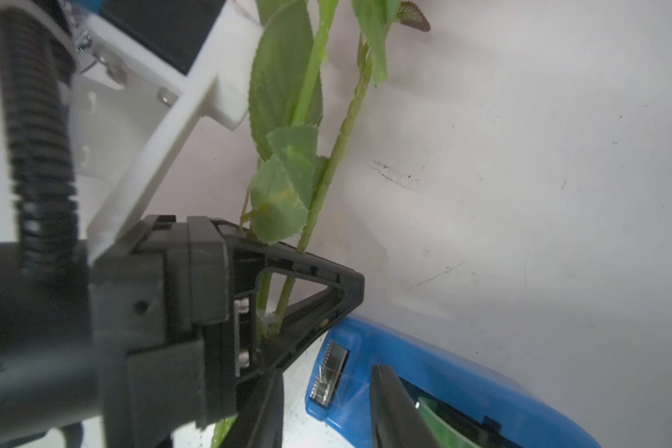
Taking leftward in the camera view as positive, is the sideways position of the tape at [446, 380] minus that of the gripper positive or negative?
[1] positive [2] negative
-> 2
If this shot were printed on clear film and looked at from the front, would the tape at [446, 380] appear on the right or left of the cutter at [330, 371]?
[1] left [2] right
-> 2
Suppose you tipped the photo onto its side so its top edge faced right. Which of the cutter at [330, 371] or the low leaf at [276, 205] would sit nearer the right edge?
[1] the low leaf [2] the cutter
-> 1
